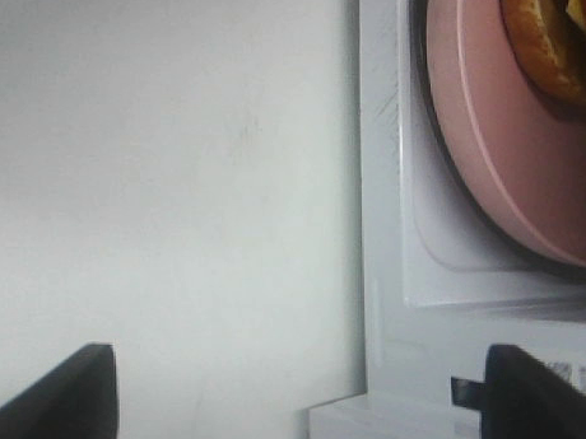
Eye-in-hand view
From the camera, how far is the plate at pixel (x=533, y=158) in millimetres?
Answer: 319 millimetres.
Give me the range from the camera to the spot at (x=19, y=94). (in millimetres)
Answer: 245 millimetres.
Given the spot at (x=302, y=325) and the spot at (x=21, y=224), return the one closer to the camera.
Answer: The spot at (x=21, y=224).
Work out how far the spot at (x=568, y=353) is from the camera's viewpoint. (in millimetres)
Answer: 187 millimetres.
